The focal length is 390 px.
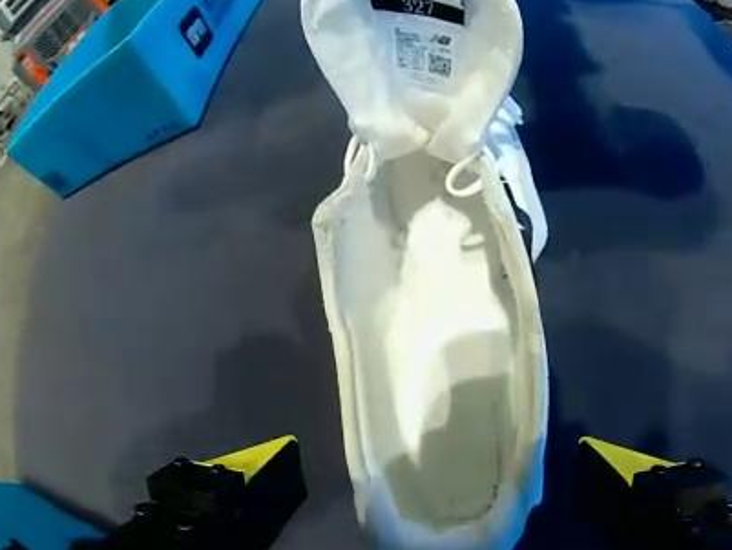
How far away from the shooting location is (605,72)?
0.262 metres

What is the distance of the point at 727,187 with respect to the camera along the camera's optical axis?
0.626ft

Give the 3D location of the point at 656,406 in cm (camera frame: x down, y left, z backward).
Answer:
(7.4, -16.0, -16.2)

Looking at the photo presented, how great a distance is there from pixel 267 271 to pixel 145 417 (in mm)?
159

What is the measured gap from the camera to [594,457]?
80 millimetres

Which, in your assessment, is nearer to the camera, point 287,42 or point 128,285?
point 128,285

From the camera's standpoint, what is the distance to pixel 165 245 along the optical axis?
320 mm

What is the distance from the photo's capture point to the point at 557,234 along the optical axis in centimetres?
21.9

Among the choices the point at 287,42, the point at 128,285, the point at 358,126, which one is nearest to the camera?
the point at 358,126

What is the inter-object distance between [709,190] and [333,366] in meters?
0.296

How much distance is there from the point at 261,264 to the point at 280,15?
40.4 centimetres

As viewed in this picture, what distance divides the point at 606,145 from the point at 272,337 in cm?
27.4

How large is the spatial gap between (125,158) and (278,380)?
0.371 meters

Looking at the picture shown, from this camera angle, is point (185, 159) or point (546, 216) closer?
point (546, 216)

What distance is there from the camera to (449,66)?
0.417 feet

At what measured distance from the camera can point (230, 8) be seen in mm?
423

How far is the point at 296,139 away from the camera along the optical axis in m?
0.318

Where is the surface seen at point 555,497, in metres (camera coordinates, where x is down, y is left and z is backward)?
(0.120, -0.097, -0.163)

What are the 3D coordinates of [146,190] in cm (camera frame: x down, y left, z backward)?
(-9.2, 24.2, -36.6)

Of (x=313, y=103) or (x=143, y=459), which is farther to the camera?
(x=313, y=103)

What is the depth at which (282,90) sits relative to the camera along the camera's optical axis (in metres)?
0.359

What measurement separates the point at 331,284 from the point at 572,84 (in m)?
0.278

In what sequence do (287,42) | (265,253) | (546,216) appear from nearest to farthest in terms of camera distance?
(546,216)
(265,253)
(287,42)
